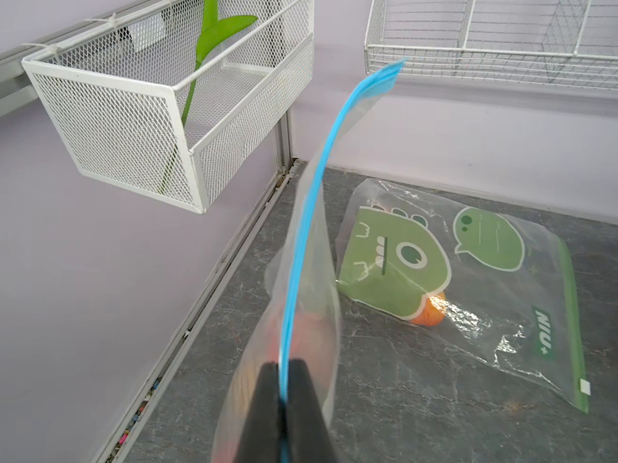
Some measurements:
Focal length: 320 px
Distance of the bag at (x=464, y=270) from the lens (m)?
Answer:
Around 0.454 meters.
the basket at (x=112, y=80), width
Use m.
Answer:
Around 0.279 meters.
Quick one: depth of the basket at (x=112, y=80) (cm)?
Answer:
Around 20.9 centimeters.
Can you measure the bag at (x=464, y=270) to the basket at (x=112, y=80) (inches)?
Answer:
Around 19.1 inches.
